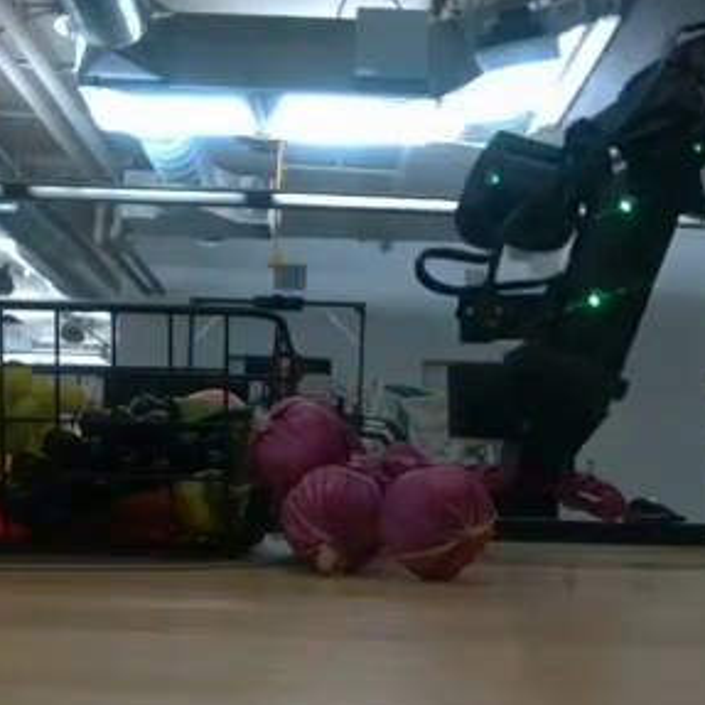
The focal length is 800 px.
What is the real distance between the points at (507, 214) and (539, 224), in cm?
2.2
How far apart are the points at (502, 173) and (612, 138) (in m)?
0.069
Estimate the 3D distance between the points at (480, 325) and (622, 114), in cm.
14.8
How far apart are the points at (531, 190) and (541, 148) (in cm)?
4.0
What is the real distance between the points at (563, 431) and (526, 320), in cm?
7.3
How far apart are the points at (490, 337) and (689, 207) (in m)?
0.139
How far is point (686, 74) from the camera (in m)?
0.470
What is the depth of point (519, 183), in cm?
50.8
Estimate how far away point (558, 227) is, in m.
0.510
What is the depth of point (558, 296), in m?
0.508
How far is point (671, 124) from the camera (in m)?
0.466
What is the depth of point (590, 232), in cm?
49.3
